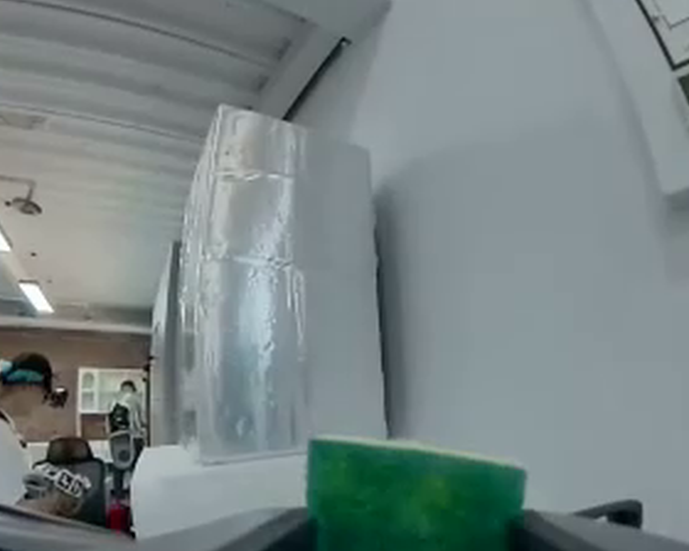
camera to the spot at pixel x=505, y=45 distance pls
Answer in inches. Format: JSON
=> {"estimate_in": 27.4}
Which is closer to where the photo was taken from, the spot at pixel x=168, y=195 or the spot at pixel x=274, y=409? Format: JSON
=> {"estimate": "spot at pixel x=274, y=409"}
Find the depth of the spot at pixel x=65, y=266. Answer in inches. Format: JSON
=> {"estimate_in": 149.1}
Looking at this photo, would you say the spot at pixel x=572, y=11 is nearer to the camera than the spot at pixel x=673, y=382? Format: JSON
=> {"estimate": false}
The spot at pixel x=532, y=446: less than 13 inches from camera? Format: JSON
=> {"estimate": false}
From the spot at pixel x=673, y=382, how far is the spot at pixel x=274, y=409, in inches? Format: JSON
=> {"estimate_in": 23.6}
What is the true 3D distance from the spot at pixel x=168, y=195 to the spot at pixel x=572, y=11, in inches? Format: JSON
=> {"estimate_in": 113.9}
